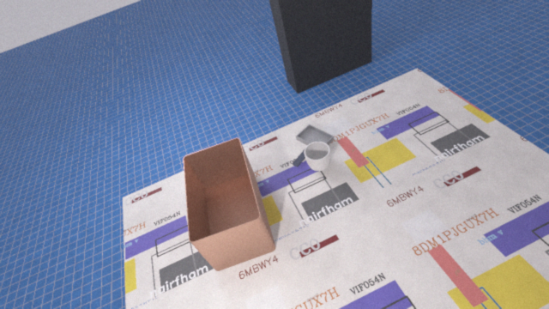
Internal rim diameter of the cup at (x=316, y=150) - 6.2 cm
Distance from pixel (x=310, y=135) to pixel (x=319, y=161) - 15.2 cm
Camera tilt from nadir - 44°
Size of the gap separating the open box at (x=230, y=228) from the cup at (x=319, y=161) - 14.5 cm
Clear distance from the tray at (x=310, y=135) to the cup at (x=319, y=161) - 0.8 cm
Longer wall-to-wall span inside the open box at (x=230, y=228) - 24.9 cm
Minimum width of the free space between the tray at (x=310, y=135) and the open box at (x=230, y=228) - 16.7 cm
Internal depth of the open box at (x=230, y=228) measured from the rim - 14.1 cm
